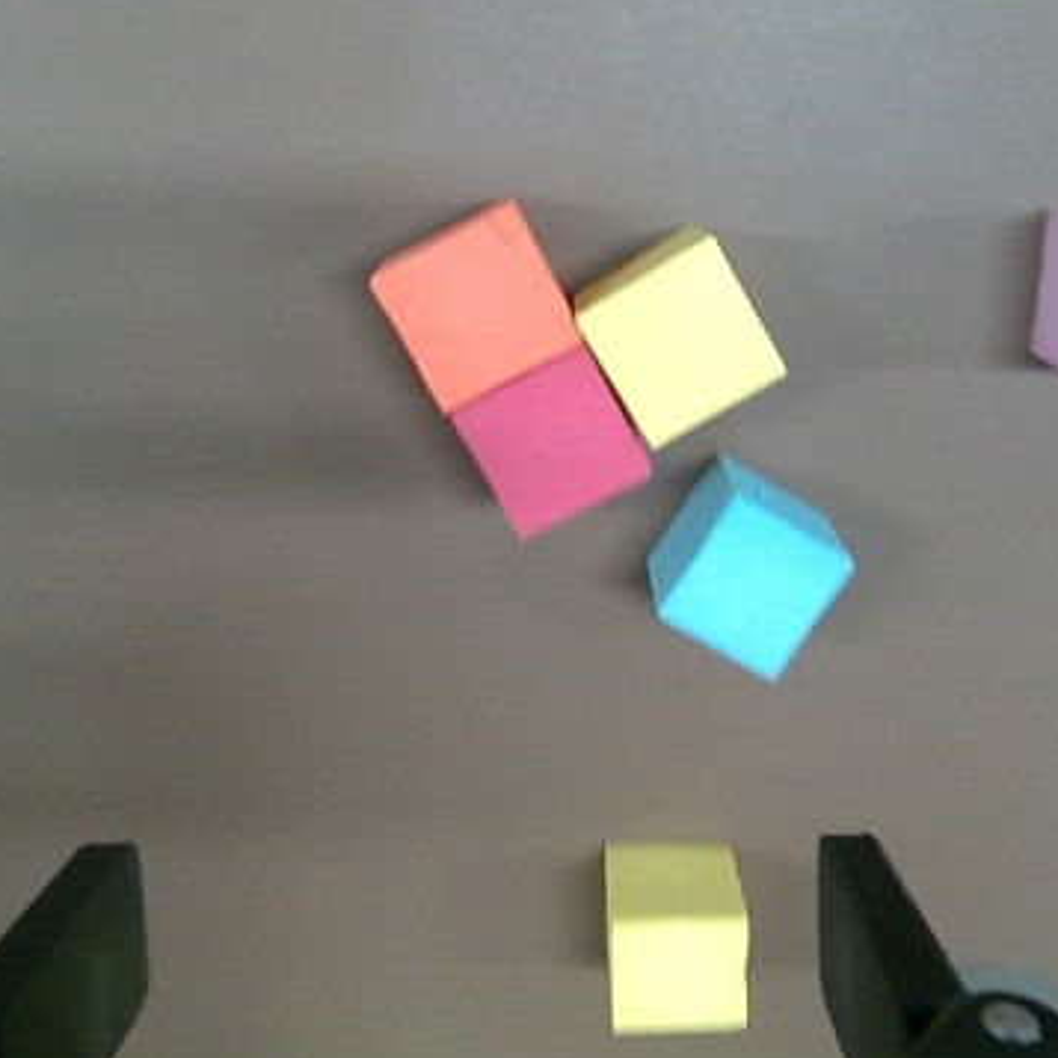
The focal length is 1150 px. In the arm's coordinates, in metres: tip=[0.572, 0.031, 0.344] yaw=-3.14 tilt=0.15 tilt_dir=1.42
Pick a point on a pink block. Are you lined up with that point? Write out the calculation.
Pink block: pixel (555, 443)
Where the gripper would land: (540, 392)
Gap right in the picture ≈ 0.006 m
Gap up in the picture ≈ -0.021 m
Picture right, in the arm's axes = (cos(yaw), sin(yaw)) = (cos(-3.14), sin(-3.14)) = (-1.000, -0.002)
Picture up, in the arm's axes = (-sin(yaw), cos(yaw)) = (0.002, -1.000)
Move = gap right × picture right + gap up × picture up = 0.006 × (-1.000, -0.002) + (-0.021) × (0.002, -1.000) = (-0.006, 0.021) m
Target = tip + move = (0.572, 0.031) + (-0.006, 0.021) = (0.566, 0.052) m
Length of the move = √((-0.006)² + 0.021²) = 0.022 m
Lined up (within 0.02 m)? 0.022 ≥ 0.02, so no
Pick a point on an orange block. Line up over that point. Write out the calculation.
Orange block: pixel (475, 300)
Where the gripper would land: (540, 392)
Gap right in the picture ≈ -0.024 m
Gap up in the picture ≈ 0.036 m
Picture right, in the arm's axes = (cos(yaw), sin(yaw)) = (cos(-3.14), sin(-3.14)) = (-1.000, -0.002)
Picture up, in the arm's axes = (-sin(yaw), cos(yaw)) = (0.002, -1.000)
Move = gap right × picture right + gap up × picture up = -0.024 × (-1.000, -0.002) + 0.036 × (0.002, -1.000) = (0.024, -0.036) m
Target = tip + move = (0.572, 0.031) + (0.024, -0.036) = (0.596, -0.005) m
Length of the move = √(0.024² + (-0.036)²) = 0.043 m
Already lined up (within 0.02 m)? 0.043 ≥ 0.02, so no
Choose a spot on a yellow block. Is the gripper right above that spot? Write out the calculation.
Yellow block: pixel (674, 893)
Where the gripper would land: (540, 392)
Gap right in the picture ≈ 0.060 m
Gap up in the picture ≈ -0.250 m
Picture right, in the arm's axes = (cos(yaw), sin(yaw)) = (cos(-3.14), sin(-3.14)) = (-1.000, -0.002)
Picture up, in the arm's axes = (-sin(yaw), cos(yaw)) = (0.002, -1.000)
Move = gap right × picture right + gap up × picture up = 0.060 × (-1.000, -0.002) + (-0.250) × (0.002, -1.000) = (-0.060, 0.250) m
Target = tip + move = (0.572, 0.031) + (-0.060, 0.250) = (0.512, 0.281) m
Length of the move = √((-0.060)² + 0.250²) = 0.257 m
Lined up (within 0.02 m)? 0.257 ≥ 0.02, so no
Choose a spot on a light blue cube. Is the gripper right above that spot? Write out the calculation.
Light blue cube: pixel (751, 561)
Where the gripper would land: (540, 392)
Gap right in the picture ≈ 0.085 m
Gap up in the picture ≈ -0.071 m
Picture right, in the arm's axes = (cos(yaw), sin(yaw)) = (cos(-3.14), sin(-3.14)) = (-1.000, -0.002)
Picture up, in the arm's axes = (-sin(yaw), cos(yaw)) = (0.002, -1.000)
Move = gap right × picture right + gap up × picture up = 0.085 × (-1.000, -0.002) + (-0.071) × (0.002, -1.000) = (-0.085, 0.071) m
Target = tip + move = (0.572, 0.031) + (-0.085, 0.071) = (0.487, 0.102) m
Length of the move = √((-0.085)² + 0.071²) = 0.111 m
Lined up (within 0.02 m)? 0.111 ≥ 0.02, so no
